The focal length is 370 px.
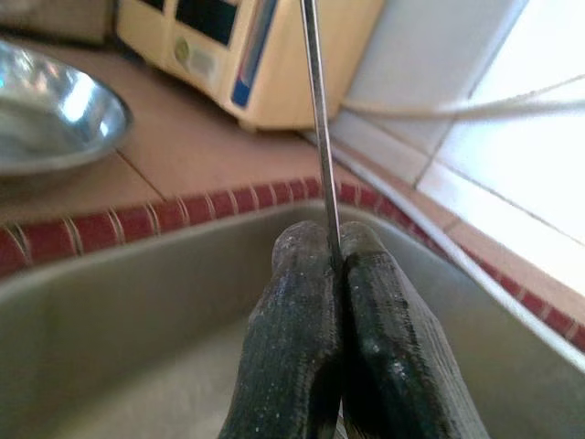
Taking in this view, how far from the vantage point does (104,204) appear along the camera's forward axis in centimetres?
18.6

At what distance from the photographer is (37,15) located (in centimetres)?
31.9

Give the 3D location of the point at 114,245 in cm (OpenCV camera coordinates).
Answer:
(-8.3, 1.6, 17.3)

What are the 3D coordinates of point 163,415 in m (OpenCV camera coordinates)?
(-0.085, 0.137, 0.243)

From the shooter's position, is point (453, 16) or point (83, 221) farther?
point (453, 16)

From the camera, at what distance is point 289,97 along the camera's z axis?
0.996ft

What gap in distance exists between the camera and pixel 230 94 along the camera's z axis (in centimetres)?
29.6

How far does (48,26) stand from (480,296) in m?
0.435

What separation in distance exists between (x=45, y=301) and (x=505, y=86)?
0.374m

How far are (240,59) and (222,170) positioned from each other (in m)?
0.091

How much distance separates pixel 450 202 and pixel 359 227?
1.034 feet

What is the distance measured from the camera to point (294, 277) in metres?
0.068

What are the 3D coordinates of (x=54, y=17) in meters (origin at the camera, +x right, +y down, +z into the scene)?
(-0.213, -0.176, 0.328)

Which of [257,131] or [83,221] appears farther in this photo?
[257,131]

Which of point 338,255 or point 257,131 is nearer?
point 338,255

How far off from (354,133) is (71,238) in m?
0.323

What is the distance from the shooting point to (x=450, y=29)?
1.123 ft

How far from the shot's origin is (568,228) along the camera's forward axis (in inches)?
12.25

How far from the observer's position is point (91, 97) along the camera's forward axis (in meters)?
0.215

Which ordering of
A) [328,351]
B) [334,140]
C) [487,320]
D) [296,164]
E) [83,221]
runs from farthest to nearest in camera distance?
[334,140], [296,164], [487,320], [83,221], [328,351]

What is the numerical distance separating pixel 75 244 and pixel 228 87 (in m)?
0.184

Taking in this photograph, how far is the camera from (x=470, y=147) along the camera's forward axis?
347 millimetres

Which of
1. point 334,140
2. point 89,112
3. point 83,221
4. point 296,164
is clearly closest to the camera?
point 83,221
